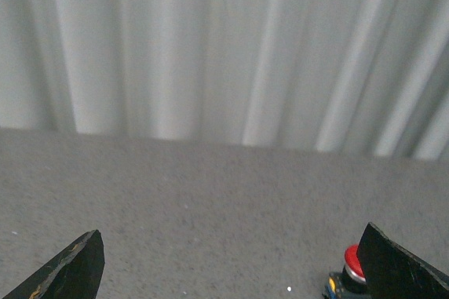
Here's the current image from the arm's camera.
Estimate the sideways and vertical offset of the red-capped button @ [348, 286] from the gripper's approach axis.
Right: 0.135 m, down: 0.171 m
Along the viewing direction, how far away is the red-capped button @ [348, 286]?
0.294 m
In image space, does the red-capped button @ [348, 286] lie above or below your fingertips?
Below
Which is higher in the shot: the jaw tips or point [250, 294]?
The jaw tips
